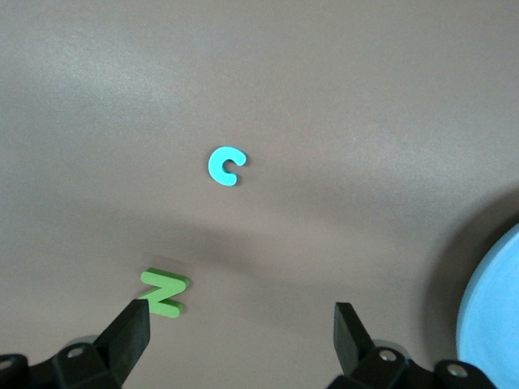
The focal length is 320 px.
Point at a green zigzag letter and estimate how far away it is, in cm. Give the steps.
Location: (165, 292)
Endpoints: (156, 313), (166, 272)
Size in the image = sqrt((166 - 156)^2 + (313 - 272)^2) = 42 px
True size: about 3.1 cm
Distance from the camera = focal length * true size / size in the image = 320 * 3.1 / 42 = 23.6 cm
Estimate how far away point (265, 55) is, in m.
0.20
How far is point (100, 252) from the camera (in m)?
0.22
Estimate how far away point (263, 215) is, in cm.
21.6
